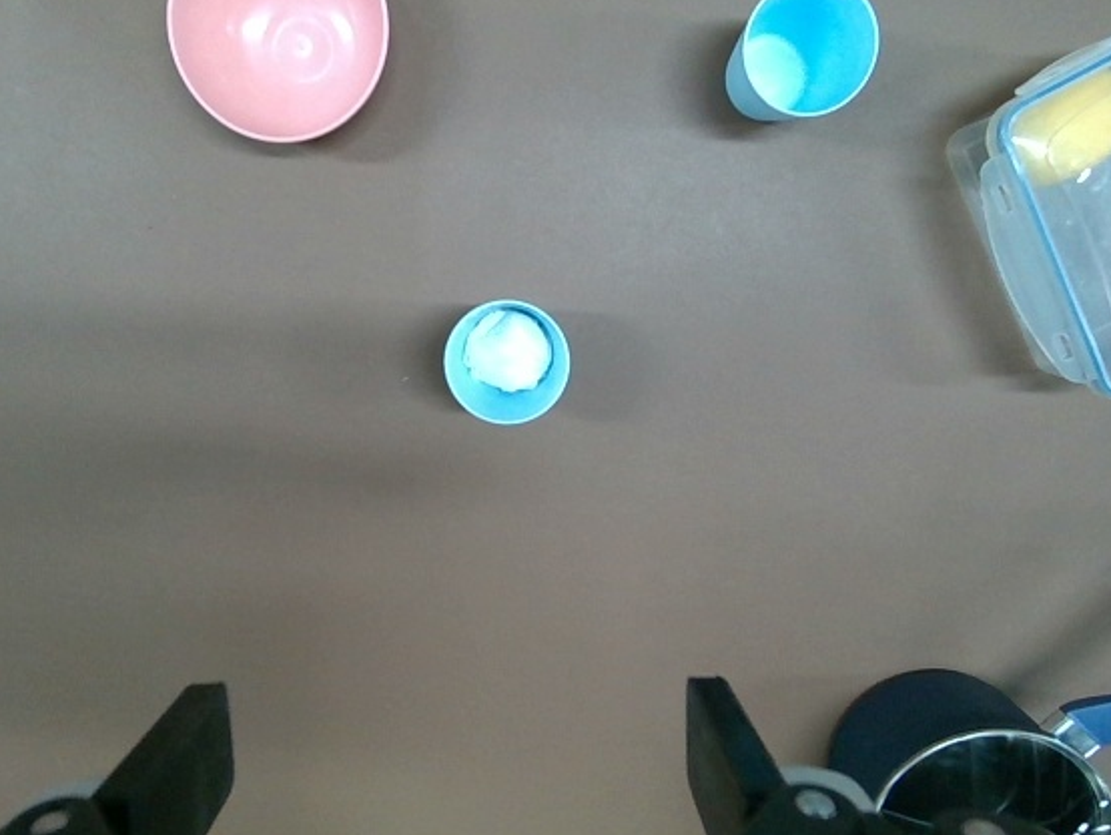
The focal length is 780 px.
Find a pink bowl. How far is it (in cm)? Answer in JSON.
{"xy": [277, 3], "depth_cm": 49.5}
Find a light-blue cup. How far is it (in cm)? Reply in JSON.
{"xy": [803, 61], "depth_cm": 49.9}
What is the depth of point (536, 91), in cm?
51.4
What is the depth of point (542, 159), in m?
0.52
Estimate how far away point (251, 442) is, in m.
0.56
